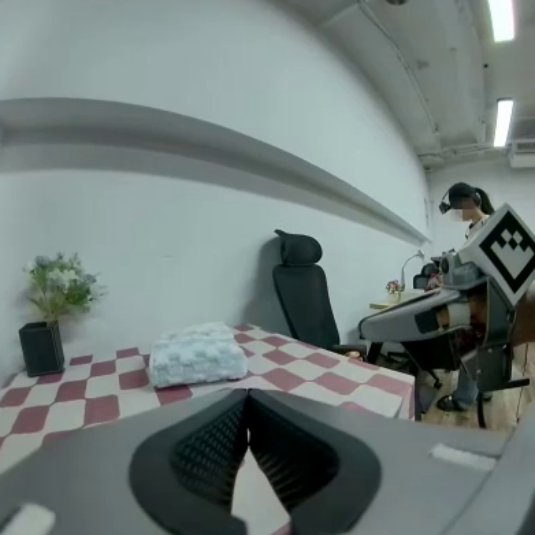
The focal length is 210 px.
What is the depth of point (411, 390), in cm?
32.3
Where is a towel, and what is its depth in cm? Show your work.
Pixel: (197, 353)
Edges: (149, 360), (241, 348)
Size in the image = √((241 − 149)² + (360 − 348)²) = 93 px
Actual size ≈ 18.6 cm
Depth = focal length × actual size ÷ size in the image = 210 × 18.6 ÷ 93 = 42.0 cm
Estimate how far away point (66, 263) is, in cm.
47.2
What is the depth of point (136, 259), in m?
0.638
